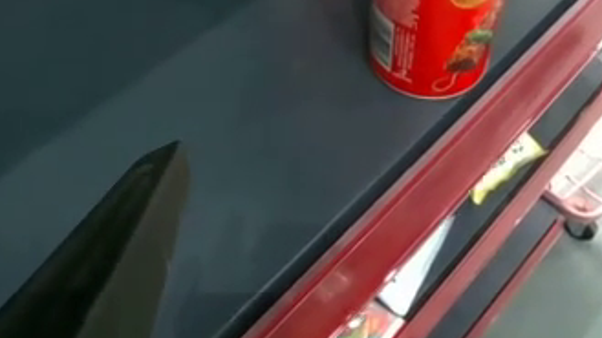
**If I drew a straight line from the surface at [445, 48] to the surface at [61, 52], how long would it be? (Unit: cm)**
approx. 21.6 cm

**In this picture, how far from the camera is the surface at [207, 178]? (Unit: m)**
approx. 0.305 m

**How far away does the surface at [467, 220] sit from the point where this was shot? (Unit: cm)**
approx. 73.5 cm

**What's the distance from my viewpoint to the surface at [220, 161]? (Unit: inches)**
approx. 12.2 in

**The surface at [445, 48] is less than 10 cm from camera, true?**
no

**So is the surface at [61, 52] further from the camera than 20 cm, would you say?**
yes

